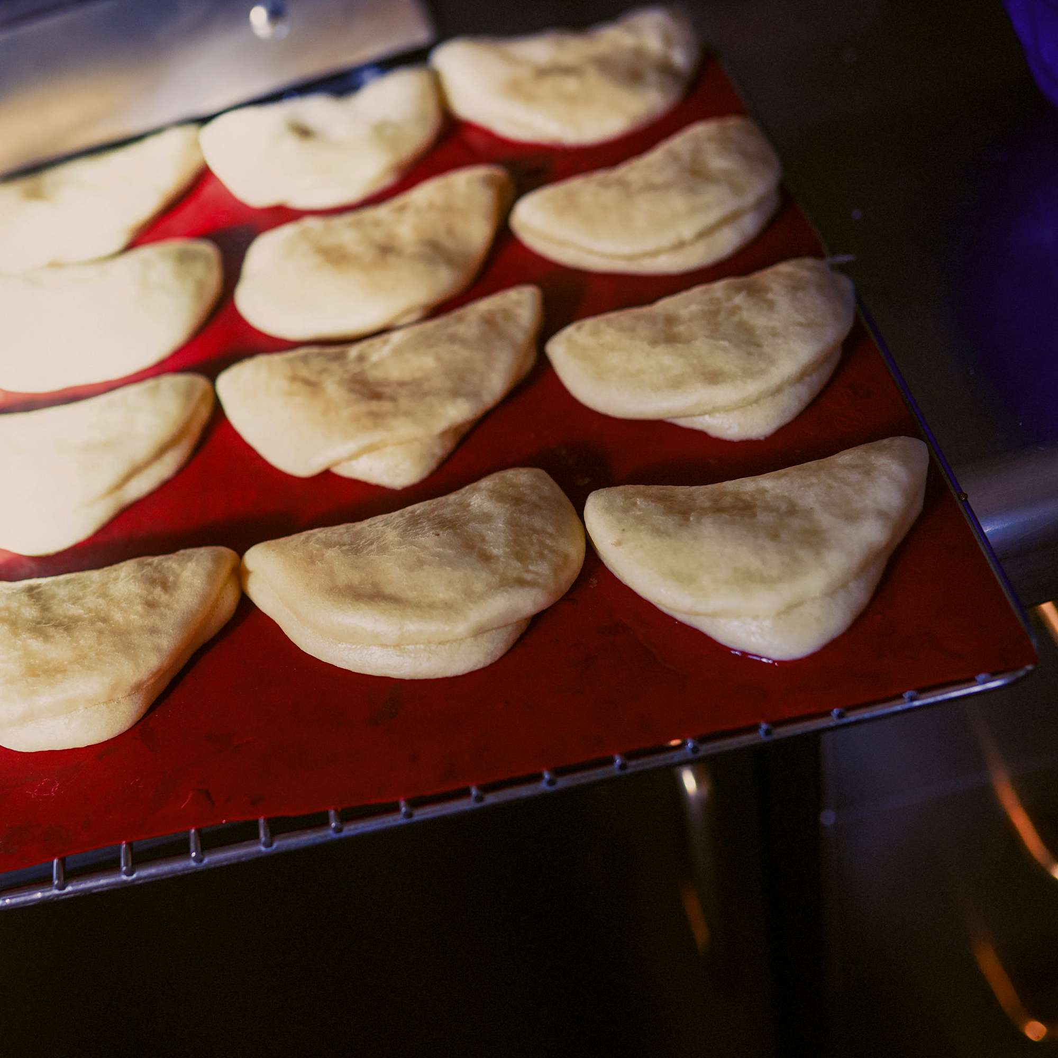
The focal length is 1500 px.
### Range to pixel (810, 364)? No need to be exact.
49 centimetres

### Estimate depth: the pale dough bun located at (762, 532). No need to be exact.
45 centimetres

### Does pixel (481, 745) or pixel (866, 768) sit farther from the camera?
Pixel (866, 768)

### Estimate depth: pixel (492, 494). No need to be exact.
48 centimetres

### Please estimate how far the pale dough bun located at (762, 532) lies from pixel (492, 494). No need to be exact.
9 centimetres

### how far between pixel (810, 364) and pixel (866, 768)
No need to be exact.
14 centimetres

